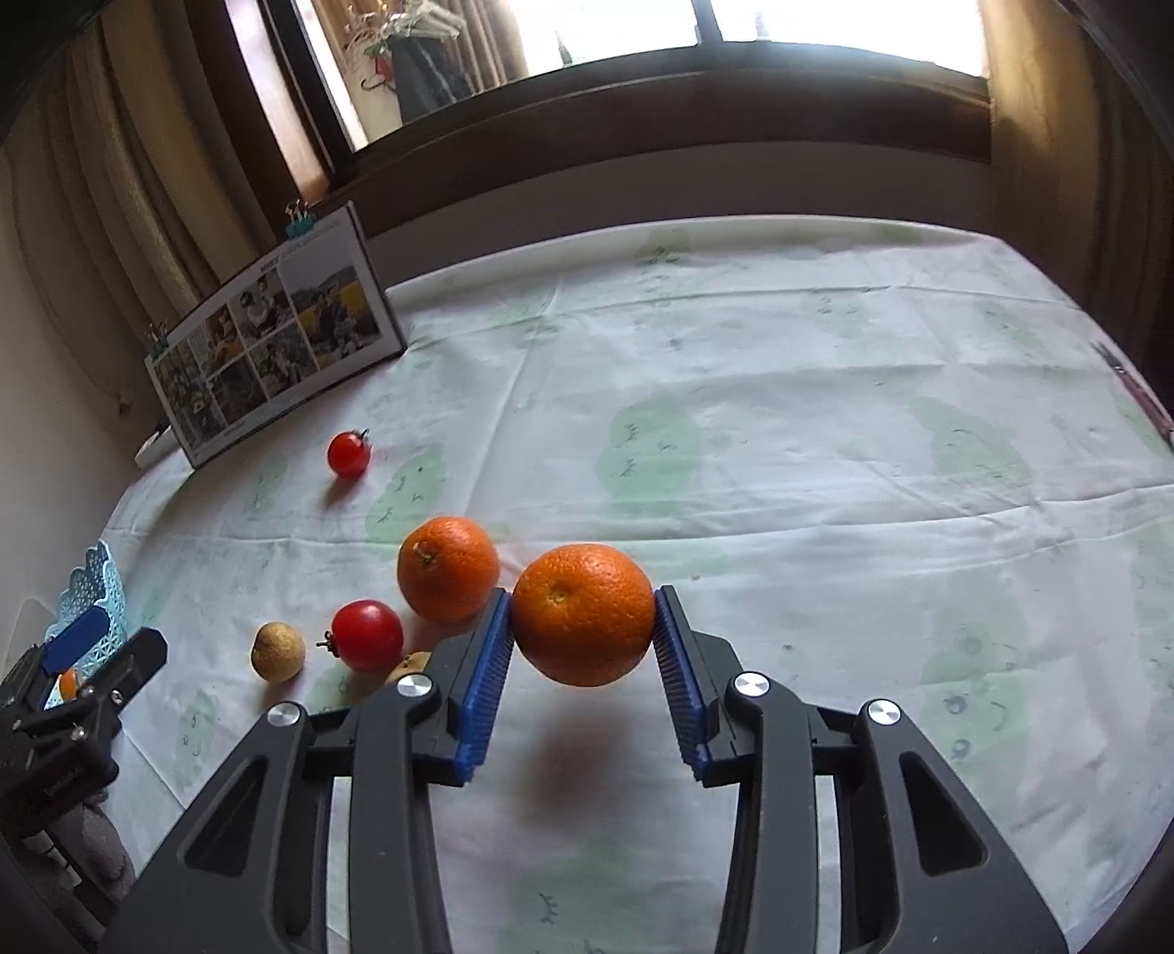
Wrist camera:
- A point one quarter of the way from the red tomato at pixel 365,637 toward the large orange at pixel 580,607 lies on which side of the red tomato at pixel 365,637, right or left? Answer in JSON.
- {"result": "right"}
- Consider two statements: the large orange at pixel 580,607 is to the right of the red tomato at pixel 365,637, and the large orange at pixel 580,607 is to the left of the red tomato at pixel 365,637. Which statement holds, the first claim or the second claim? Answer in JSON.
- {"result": "the first claim"}
